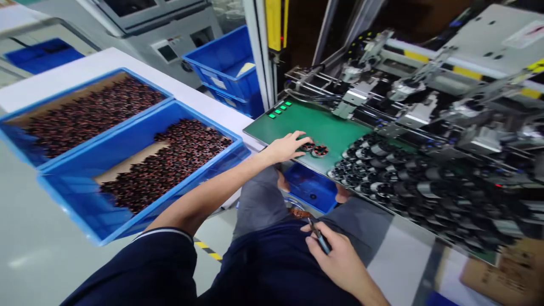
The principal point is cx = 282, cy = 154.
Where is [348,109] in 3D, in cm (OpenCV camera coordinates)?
(22.4, -20.4, 45.5)

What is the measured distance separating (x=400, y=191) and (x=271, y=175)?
400mm

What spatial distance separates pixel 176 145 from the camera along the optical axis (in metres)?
0.507

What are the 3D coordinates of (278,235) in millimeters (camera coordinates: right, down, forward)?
(-14, 325, 403)

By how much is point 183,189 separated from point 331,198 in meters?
1.101

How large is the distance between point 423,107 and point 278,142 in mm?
423

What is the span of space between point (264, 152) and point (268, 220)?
1.009 ft

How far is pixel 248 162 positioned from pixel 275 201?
0.899ft

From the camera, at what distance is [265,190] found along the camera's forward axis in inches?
19.86

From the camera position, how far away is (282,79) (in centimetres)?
66.1

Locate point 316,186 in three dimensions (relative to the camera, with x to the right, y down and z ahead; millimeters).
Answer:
(303, 384, 1205)

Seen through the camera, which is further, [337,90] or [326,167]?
[337,90]

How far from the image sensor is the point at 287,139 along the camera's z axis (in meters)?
0.409

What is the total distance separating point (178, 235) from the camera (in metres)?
0.232

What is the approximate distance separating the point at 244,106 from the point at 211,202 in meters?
0.719

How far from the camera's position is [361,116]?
52.8 cm

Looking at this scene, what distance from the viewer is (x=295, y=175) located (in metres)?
1.244

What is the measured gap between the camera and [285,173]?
1.260m

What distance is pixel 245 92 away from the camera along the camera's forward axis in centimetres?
66.7
